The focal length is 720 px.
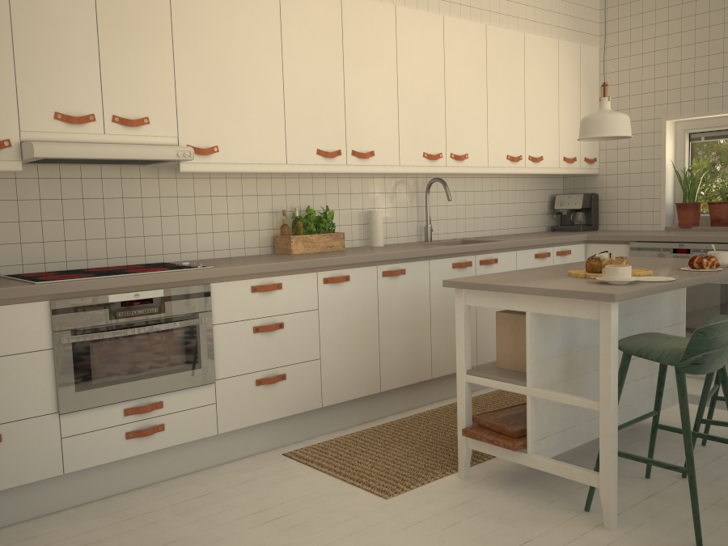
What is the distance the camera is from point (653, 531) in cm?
255

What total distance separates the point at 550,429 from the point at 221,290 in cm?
154

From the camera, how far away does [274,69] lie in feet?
11.9

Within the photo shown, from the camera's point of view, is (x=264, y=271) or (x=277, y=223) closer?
(x=264, y=271)

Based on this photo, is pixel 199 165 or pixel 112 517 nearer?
pixel 112 517

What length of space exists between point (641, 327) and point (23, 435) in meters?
2.68

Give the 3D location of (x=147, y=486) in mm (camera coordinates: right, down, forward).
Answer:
(-944, 931, 3112)

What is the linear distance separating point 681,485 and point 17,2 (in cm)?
331

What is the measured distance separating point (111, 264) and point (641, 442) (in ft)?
8.89

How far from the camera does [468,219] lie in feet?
16.9

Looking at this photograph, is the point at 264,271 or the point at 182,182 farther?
the point at 182,182

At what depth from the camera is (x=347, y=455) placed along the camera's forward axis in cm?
339

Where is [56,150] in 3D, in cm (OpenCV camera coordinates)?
(-121, -48, 281)

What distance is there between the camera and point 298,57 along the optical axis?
3.72 m

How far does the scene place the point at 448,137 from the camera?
448 centimetres

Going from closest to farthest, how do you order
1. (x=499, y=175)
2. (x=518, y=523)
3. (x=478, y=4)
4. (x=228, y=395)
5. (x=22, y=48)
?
(x=518, y=523) → (x=22, y=48) → (x=228, y=395) → (x=478, y=4) → (x=499, y=175)

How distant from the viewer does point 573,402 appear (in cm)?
265

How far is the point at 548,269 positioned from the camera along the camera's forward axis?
3.32 meters

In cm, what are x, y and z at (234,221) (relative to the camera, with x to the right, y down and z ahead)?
(-70, -28, 390)

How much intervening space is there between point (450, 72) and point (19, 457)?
3.21m

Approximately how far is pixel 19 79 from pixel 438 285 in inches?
93.7

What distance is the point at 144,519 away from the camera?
2.78 metres

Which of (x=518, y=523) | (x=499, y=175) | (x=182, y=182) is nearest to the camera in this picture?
(x=518, y=523)
